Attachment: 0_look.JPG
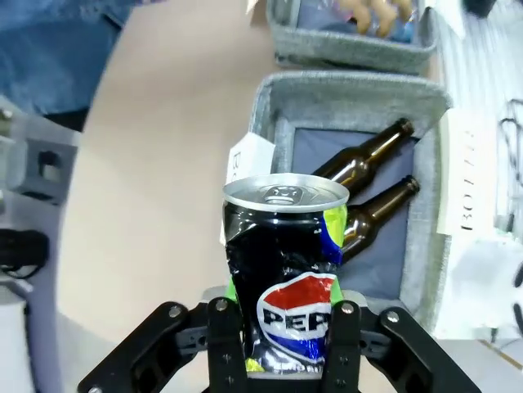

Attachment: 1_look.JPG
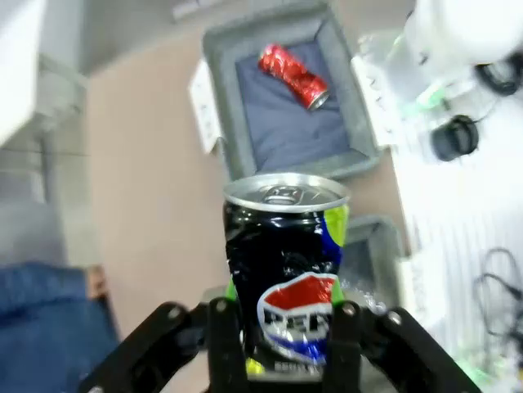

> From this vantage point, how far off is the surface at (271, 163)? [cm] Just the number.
49.1
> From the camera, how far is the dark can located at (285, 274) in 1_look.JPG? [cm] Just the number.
10.6
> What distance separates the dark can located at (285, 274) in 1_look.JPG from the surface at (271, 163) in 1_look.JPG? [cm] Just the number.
39.5
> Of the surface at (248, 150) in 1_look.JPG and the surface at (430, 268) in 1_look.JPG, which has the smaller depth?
surface at (430, 268) in 1_look.JPG
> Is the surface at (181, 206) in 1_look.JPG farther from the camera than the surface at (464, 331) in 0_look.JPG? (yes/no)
yes
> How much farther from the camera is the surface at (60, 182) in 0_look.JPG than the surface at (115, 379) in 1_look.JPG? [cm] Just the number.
145.6
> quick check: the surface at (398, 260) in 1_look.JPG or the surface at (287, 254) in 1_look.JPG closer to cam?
surface at (287, 254) in 1_look.JPG
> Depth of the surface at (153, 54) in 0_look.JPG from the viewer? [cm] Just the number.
47.1
